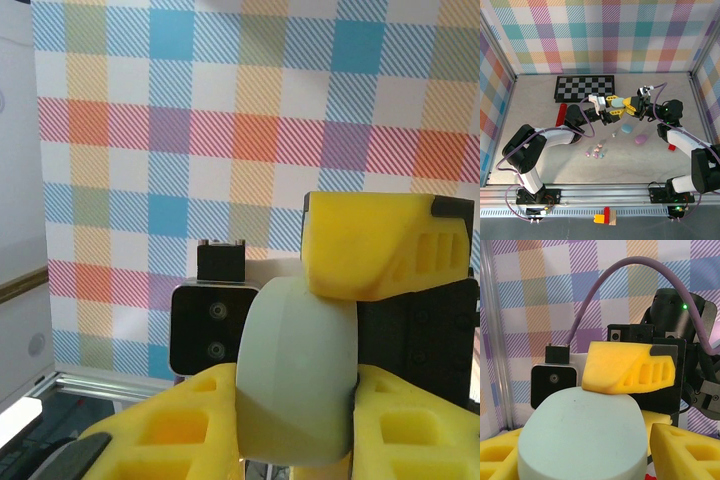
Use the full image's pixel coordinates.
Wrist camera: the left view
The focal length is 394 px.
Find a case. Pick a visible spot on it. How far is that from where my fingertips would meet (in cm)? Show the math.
Where the fingertips would meet: at (294, 389), depth ~ 9.3 cm
Case: at (295, 370), depth ~ 8.2 cm
Ahead = object depth - fingertip depth = 8.2 - 9.3 = -1.1 cm
Right of the fingertips ~ 0.0 cm
Down from the fingertips ~ -0.8 cm
Straight-line distance = sqrt(ahead**2 + right**2 + down**2) = sqrt((-1.1)**2 + 0.0**2 + (-0.8)**2) = 1.4 cm
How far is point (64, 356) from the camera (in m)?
0.954
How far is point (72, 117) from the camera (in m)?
0.807
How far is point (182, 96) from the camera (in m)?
0.765
